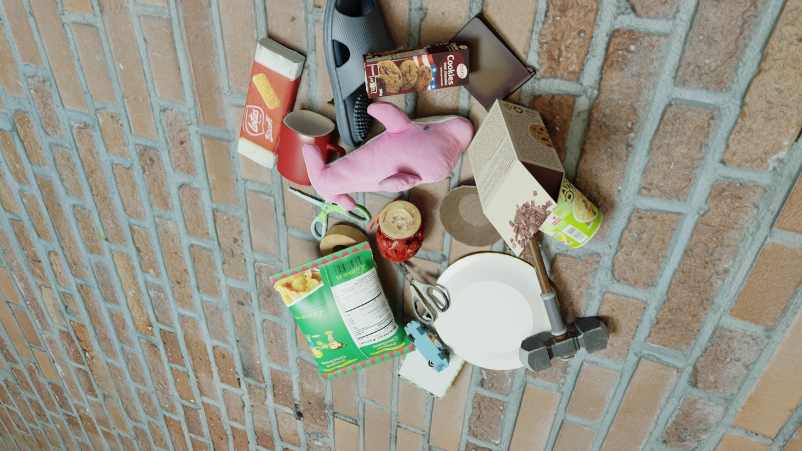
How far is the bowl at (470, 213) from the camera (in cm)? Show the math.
Edges: (452, 189), (480, 247)
True span ≈ 10.6 cm
Apparent span = √((480 − 452)² + (247 − 189)²) = 64 px
Focal length ≈ 570 px
Depth = focal length × true span ÷ apparent span = 570 × 10.6 ÷ 64 = 94.4 cm
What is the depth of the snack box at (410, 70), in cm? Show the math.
Edges: (365, 76), (469, 62)
True span ≈ 14.5 cm
Apparent span = √((469 − 365)² + (76 − 62)²) = 105 px
Depth = focal length × true span ÷ apparent span = 570 × 14.5 ÷ 105 = 78.7 cm
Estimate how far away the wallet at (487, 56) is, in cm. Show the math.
Edges: (456, 33), (513, 93)
True span ≈ 11.6 cm
Apparent span = √((513 − 456)² + (93 − 33)²) = 83 px
Depth = focal length × true span ÷ apparent span = 570 × 11.6 ÷ 83 = 79.7 cm
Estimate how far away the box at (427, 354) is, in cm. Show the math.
Edges: (404, 327), (464, 362)
True span ≈ 13.8 cm
Apparent span = √((464 − 404)² + (362 − 327)²) = 69 px
Depth = focal length × true span ÷ apparent span = 570 × 13.8 ÷ 69 = 114.0 cm
